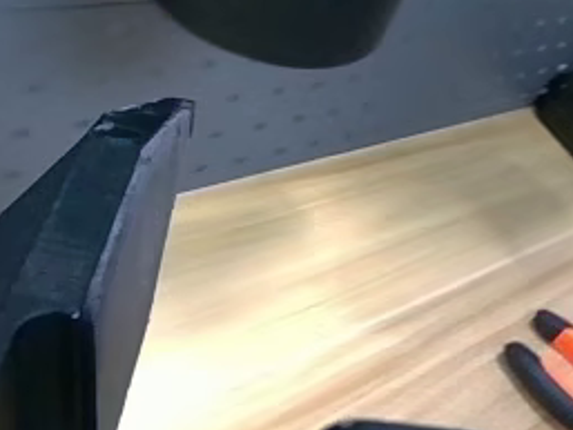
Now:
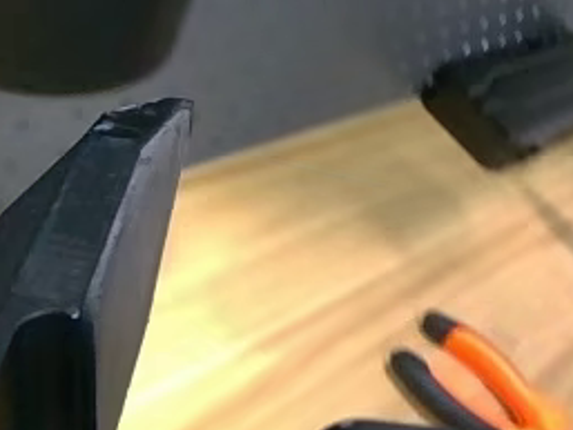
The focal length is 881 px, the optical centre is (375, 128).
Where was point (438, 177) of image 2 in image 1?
[549, 183]
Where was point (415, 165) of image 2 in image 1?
[527, 171]
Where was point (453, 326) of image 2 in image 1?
[564, 325]
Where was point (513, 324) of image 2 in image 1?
out of view
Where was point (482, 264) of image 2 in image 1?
out of view
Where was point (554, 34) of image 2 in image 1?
out of view
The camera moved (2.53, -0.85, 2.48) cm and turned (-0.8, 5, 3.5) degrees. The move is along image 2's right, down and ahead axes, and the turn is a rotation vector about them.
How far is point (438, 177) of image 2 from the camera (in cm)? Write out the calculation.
Same point in image 1: (549, 183)
Lens distortion: small
Corrected for the turn = (549, 183) rotated by (0.8, -5, -3.5) degrees = (473, 162)
Parallax in x = 473 - 438 = 35 px
Pixels from centre = 473 - 375 = 98 px
Depth = (focal length * move right - pixels from centre * move ahead) / parallax = (881 * 2.53 - 98 * 2.48) / 35 = (2228.93 - 243.04) / 35 = 1985.89 / 35 = 56.7 cm
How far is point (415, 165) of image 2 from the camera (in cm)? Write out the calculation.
Same point in image 1: (527, 171)
Lens distortion: small
Corrected for the turn = (527, 171) rotated by (0.8, -5, -3.5) degrees = (451, 151)
Parallax in x = 451 - 415 = 36 px
Pixels from centre = 451 - 375 = 76 px
Depth = (focal length * move right - pixels from centre * move ahead) / parallax = (881 * 2.53 - 76 * 2.48) / 36 = (2228.93 - 188.48) / 36 = 2040.45 / 36 = 56.7 cm
